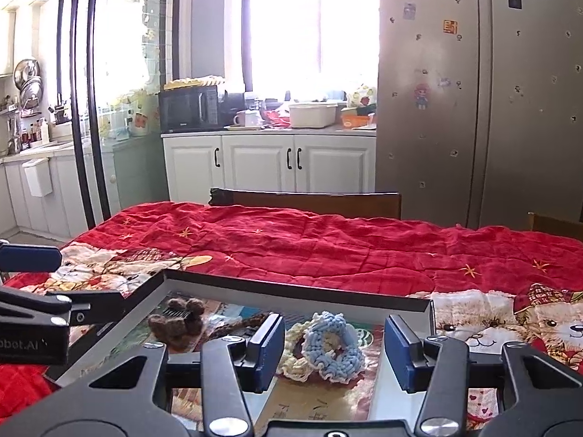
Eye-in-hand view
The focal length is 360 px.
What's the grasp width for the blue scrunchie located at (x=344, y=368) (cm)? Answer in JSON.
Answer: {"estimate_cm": 5.9}
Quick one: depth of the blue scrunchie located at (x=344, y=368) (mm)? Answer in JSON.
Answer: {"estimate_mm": 288}
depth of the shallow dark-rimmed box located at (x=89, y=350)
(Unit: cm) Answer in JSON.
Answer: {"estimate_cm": 27.9}
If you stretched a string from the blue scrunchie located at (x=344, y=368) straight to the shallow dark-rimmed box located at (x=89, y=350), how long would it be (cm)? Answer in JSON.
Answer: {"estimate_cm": 24.8}
